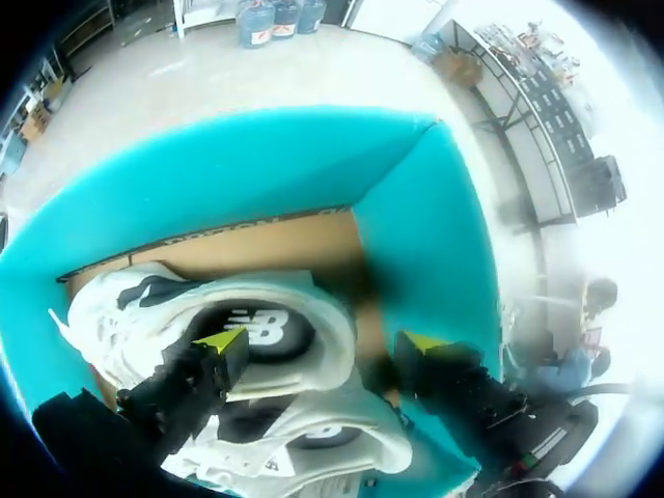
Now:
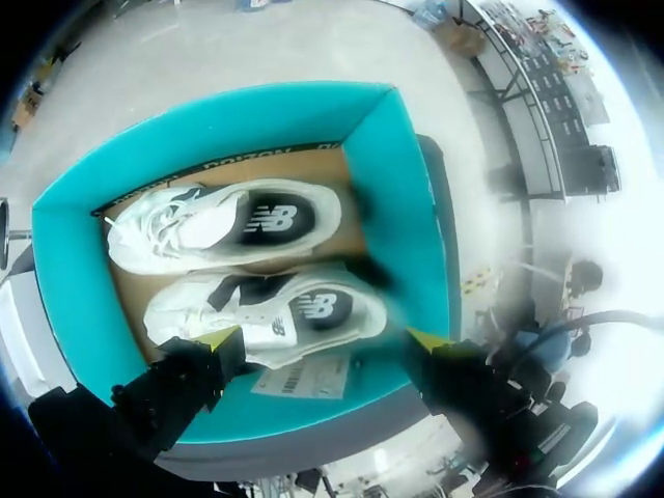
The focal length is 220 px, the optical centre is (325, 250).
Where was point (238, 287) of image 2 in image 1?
[215, 415]
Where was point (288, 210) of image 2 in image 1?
[277, 316]
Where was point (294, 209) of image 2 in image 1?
[284, 315]
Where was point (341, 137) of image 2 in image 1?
[354, 197]
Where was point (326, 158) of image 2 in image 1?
[330, 227]
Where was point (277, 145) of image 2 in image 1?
[260, 215]
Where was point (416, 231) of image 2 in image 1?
hidden
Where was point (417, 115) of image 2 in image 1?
hidden
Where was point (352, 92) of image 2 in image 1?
[372, 130]
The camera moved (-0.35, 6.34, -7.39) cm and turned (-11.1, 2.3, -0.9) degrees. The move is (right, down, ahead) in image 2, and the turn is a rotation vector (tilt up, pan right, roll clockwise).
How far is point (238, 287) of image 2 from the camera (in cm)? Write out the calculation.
Match in image 1: (215, 415)
Lens distortion: too large to triangulate
Estimated depth: about 21.8 cm
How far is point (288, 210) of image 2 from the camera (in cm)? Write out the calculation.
Match in image 1: (277, 316)
Lens distortion: small
Without the rotation = (277, 316) rotated by (11.1, -2.3, 0.9) degrees = (269, 271)
Parallax in y = 271 - 210 = 61 px
Pixels from centre = 271 - 250 = 21 px
Depth = (focal length * move down - pixels from centre * move ahead) / parallax = (220 * 6.34 - 21 * (-7.39)) / 61 = (1394.8 - (-155.19)) / 61 = 1549.99 / 61 = 25.4 cm
